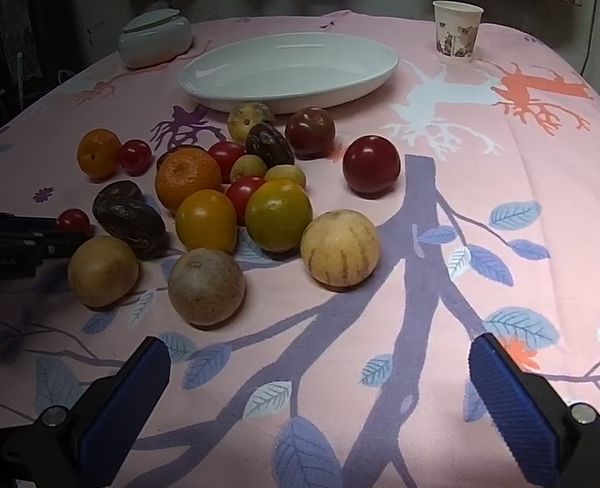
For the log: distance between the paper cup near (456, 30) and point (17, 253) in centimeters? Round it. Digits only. 52
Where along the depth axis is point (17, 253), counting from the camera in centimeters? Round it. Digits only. 15
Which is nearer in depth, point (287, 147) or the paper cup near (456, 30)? point (287, 147)
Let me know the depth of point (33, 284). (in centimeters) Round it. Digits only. 21
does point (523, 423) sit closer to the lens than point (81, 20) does yep
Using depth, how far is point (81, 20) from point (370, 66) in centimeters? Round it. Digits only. 157
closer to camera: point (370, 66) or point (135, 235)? point (135, 235)
